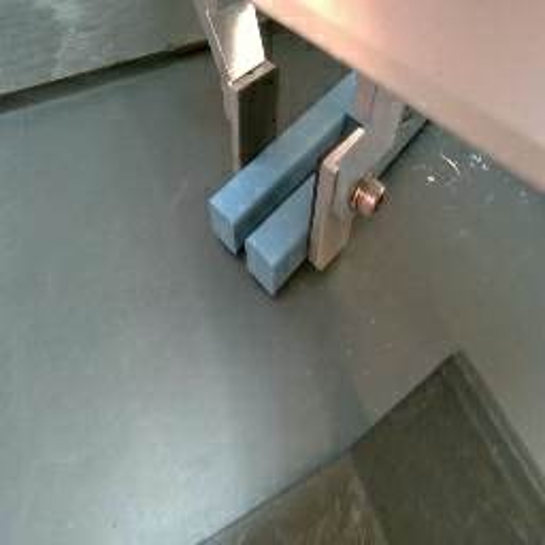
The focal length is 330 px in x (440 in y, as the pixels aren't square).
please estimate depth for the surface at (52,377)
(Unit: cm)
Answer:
12.5 cm.
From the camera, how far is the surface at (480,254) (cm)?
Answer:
14.7 cm.
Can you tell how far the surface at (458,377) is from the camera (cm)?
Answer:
8.5 cm.
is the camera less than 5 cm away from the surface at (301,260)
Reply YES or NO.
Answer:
NO.
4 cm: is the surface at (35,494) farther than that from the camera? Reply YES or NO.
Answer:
YES.
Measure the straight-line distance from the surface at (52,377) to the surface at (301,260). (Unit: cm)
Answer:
10.1 cm.
